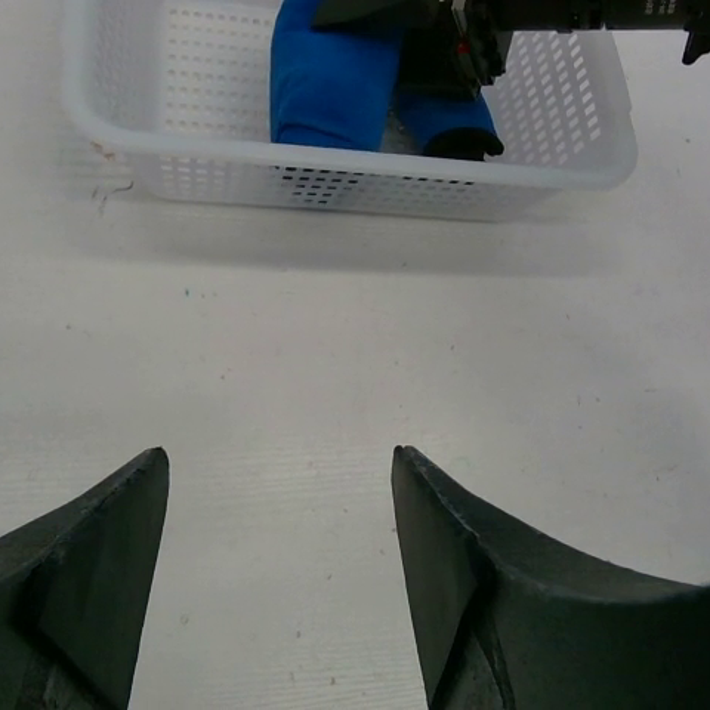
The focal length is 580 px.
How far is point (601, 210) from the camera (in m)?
0.466
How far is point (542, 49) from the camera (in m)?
0.423
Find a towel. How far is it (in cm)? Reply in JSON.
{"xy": [332, 80], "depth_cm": 33.9}
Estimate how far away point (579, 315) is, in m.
0.430
